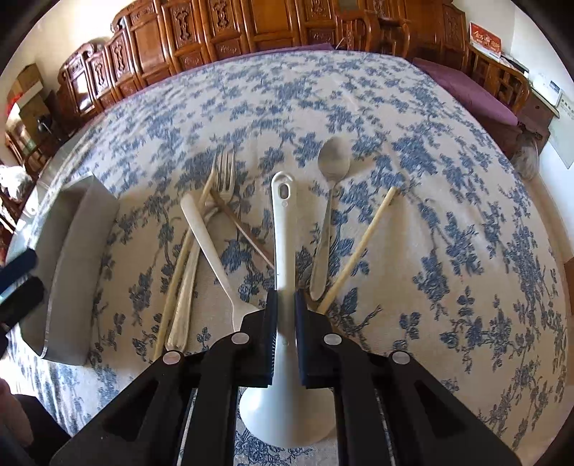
What's the range from the camera to the all-steel fork near <224, 179>? Report lengths in cm. Round it. Reply in plain English.

The depth is 20 centimeters.

Depth comparison between the white-handled steel fork near <206, 237> and pixel <200, 349>: which is farther? Reply in plain English.

The white-handled steel fork near <206, 237> is the more distant one.

Estimate the camera's range to pixel <440, 163>. Report lengths in cm. Round it. Reply in plain English.

It's 18 centimeters away.

Checking: how far is pixel <307, 62> from my camera right now? Report lengths in cm. Round it. Reply in plain English.

I'd estimate 36 centimeters.

